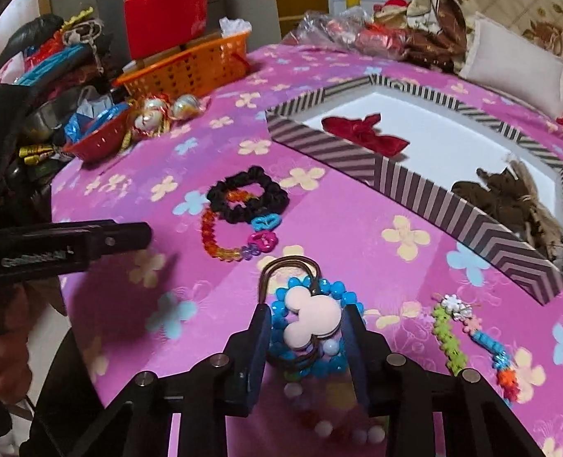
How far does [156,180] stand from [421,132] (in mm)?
327

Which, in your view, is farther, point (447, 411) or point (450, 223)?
point (450, 223)

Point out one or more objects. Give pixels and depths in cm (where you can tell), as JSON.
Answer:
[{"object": "striped box", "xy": [419, 194], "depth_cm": 16.7}, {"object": "pale mouse-shaped charm", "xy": [312, 320], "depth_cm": 13.0}, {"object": "red bow", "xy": [365, 132], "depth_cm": 23.6}, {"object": "pillow", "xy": [514, 66]}, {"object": "brown bow", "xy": [505, 198], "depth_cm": 14.9}]

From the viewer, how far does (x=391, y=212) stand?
0.620 feet

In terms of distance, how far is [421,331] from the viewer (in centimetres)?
12.4

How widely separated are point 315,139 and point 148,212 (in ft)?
0.599

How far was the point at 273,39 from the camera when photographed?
1232 millimetres

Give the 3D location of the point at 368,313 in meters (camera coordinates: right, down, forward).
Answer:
(0.051, 0.051, 0.139)

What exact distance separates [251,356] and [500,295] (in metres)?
0.169

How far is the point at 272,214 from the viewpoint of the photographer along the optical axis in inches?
7.92

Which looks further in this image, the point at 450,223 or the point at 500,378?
the point at 450,223

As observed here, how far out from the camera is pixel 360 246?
172 millimetres

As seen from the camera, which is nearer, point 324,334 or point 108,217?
point 324,334

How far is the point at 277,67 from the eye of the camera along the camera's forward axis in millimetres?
552

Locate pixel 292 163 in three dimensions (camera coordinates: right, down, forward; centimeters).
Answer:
(1.1, -6.5, 25.0)

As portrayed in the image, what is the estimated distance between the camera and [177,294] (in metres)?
0.169

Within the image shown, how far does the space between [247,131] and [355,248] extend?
22.6cm

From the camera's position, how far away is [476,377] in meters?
0.053
